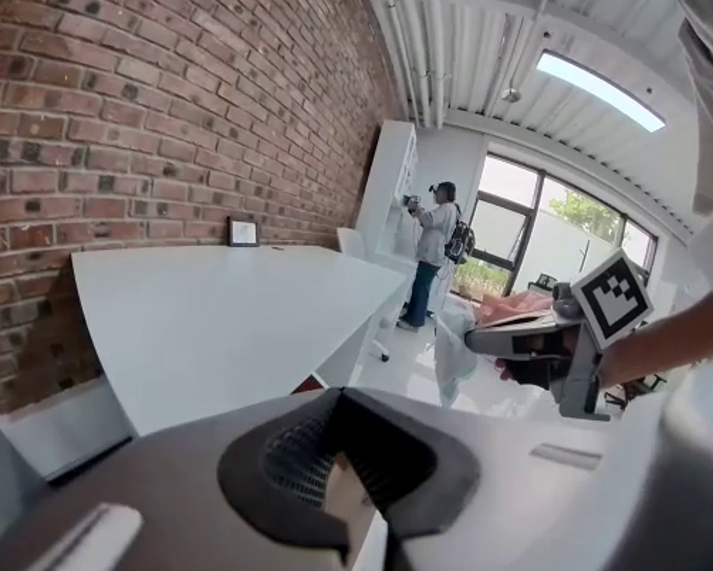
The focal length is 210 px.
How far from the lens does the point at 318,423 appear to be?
84mm

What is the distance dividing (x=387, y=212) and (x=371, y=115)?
2.774 feet

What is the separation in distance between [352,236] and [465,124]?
105.31 inches

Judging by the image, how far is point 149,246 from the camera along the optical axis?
1.533 ft

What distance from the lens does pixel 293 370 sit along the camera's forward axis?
0.245 m

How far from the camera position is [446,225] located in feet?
6.848

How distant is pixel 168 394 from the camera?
0.142 m

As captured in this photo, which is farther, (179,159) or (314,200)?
(314,200)

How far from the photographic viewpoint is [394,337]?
2.229m

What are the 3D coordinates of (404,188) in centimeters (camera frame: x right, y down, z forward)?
(49.7, -100.5, 209.3)

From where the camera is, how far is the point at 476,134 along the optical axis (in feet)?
8.519

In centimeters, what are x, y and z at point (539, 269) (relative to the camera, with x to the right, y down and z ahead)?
(300.7, -27.7, 296.6)

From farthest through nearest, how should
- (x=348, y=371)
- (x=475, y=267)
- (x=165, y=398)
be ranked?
(x=475, y=267)
(x=348, y=371)
(x=165, y=398)

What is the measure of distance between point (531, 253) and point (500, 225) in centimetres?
69.6

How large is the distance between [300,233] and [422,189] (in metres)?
2.376

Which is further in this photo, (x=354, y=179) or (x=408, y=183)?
(x=408, y=183)

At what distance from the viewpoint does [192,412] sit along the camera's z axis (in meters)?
0.138

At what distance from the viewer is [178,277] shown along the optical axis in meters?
0.371

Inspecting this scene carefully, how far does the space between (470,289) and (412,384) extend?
2416 millimetres

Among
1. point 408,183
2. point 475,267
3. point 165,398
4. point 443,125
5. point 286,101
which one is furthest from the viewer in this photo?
point 475,267

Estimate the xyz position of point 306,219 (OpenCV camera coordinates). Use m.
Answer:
(-0.301, -0.399, 1.236)

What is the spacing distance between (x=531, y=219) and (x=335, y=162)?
3315 mm

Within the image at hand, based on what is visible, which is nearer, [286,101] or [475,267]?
[286,101]
